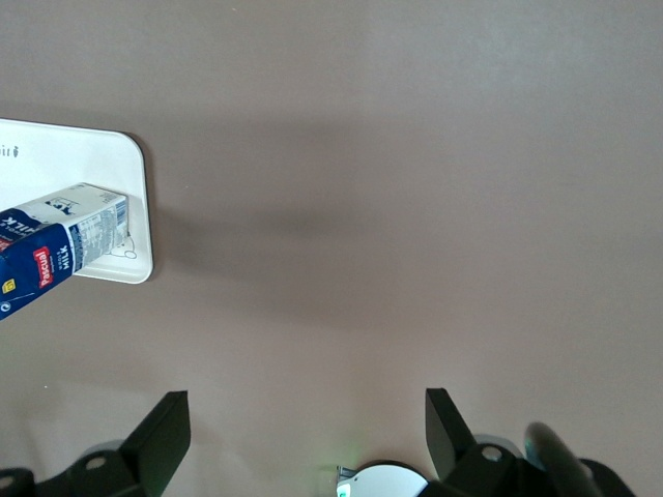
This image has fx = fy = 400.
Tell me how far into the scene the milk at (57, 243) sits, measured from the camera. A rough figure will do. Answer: 0.44 m
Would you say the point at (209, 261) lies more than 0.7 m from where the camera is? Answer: nope
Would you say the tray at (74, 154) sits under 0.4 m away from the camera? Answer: nope
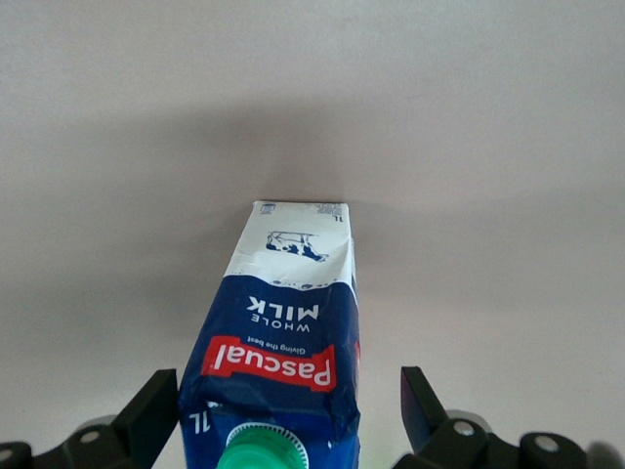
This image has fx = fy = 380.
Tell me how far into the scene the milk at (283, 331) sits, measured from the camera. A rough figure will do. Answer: 0.17 m
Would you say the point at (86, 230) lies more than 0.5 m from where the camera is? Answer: nope
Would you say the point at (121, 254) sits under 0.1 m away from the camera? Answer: nope
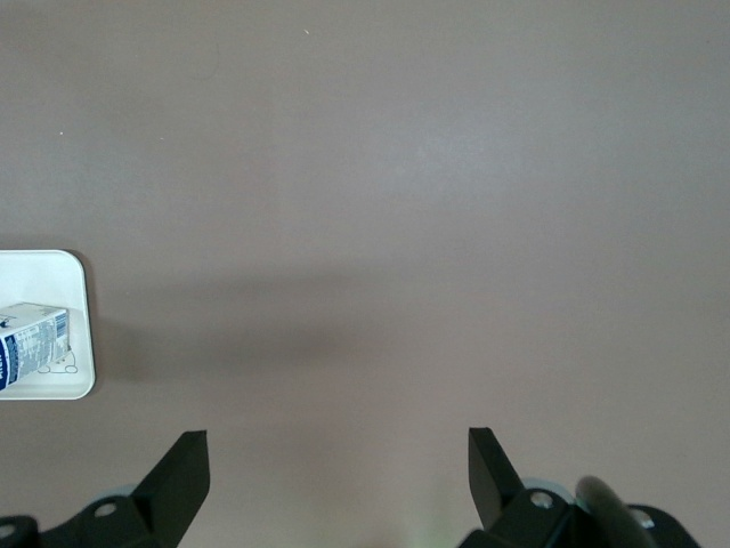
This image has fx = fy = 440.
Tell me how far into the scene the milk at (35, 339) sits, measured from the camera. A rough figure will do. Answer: 0.56 m
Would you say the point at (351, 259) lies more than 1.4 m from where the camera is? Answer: nope
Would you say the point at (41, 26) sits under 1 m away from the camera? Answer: yep
